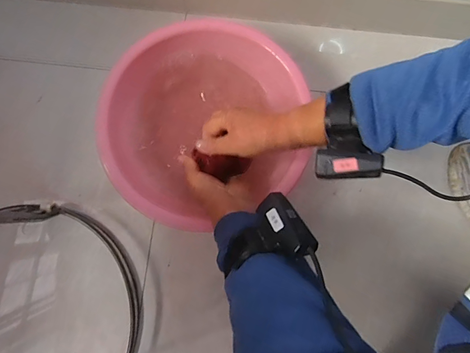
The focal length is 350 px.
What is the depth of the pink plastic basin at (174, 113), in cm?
57.4
